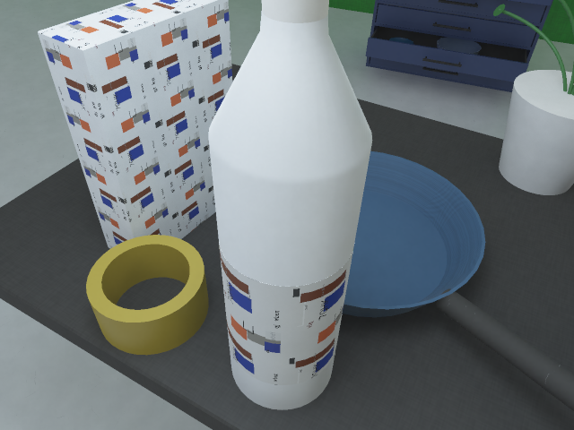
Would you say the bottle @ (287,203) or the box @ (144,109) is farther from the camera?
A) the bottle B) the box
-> B)
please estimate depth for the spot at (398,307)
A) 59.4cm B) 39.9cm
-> B)
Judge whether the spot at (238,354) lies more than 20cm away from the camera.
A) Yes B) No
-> A)
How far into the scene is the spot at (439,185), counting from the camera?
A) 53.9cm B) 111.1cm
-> A)
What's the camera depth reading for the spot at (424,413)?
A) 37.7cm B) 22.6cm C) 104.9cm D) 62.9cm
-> A)
